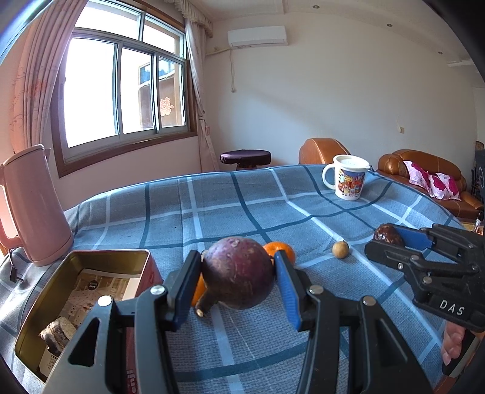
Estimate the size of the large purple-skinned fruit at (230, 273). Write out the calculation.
Real span ~ 4.4 cm
Opposite edges: (203, 279), (273, 266)
Apparent span = sqrt((273 - 203)**2 + (279 - 266)**2) = 71 px
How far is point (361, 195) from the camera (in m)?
0.422
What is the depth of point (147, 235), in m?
0.317
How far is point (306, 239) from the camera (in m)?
0.286
